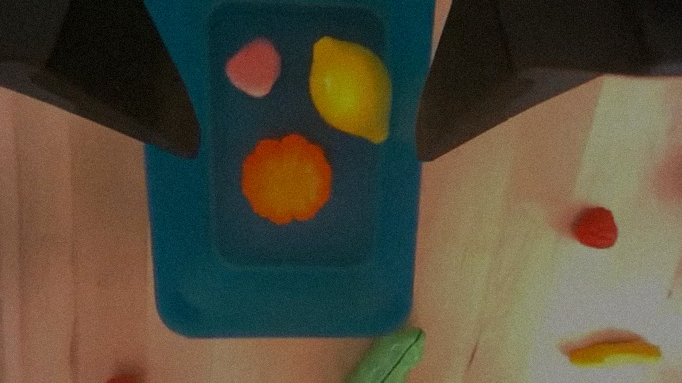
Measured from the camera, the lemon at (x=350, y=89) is 178 mm away.
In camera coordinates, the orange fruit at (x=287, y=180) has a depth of 190 mm.
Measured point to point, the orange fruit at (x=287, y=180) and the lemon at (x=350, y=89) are 58 mm apart.
